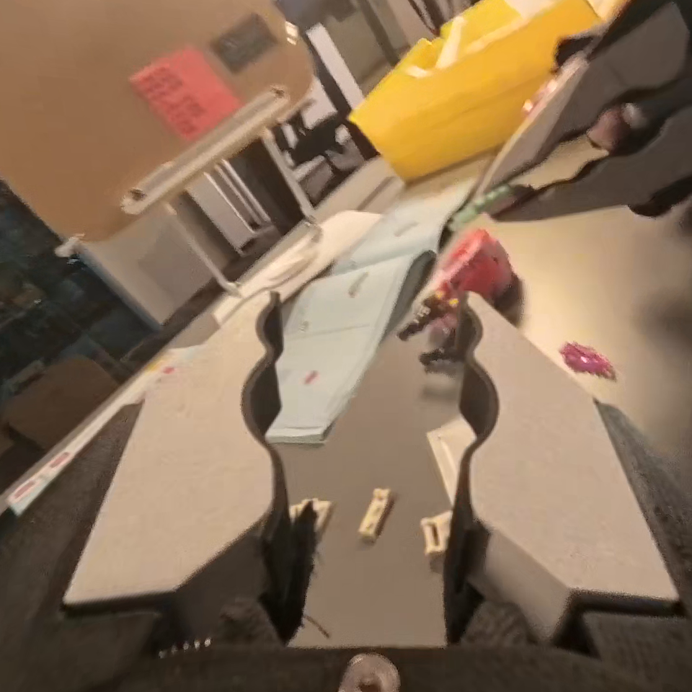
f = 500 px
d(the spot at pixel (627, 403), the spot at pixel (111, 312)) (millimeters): 4405
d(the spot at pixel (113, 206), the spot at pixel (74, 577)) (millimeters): 512
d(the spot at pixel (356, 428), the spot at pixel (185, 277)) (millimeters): 4248
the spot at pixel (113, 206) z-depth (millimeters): 511
